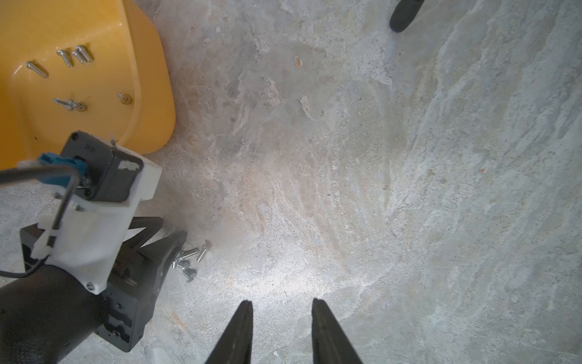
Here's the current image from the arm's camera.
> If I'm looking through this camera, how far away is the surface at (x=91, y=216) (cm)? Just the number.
13.9
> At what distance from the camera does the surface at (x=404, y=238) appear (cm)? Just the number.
21.0
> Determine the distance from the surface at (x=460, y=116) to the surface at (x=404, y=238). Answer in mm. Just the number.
120
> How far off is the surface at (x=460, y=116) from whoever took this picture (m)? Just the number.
0.192
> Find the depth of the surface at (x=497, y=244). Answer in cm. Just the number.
19.7
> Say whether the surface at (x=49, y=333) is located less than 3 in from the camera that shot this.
No.
